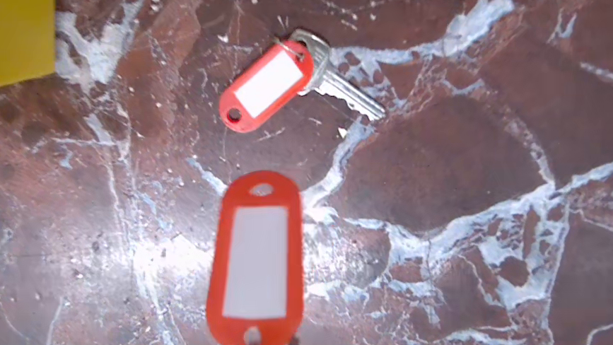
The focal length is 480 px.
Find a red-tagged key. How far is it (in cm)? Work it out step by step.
Pixel: (278, 74)
Edge pixels: (225, 123), (307, 50)
Size in the image = √((307 − 225)² + (123 − 50)²) = 110 px
Physical size ≈ 4.9 cm
Distance = focal length × physical size ÷ size in the image = 480 × 4.9 ÷ 110 = 21.4 cm
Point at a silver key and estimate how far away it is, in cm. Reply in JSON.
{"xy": [326, 80], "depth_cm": 21.6}
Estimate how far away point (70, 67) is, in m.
0.230
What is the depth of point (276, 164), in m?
0.226
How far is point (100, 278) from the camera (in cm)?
24.9
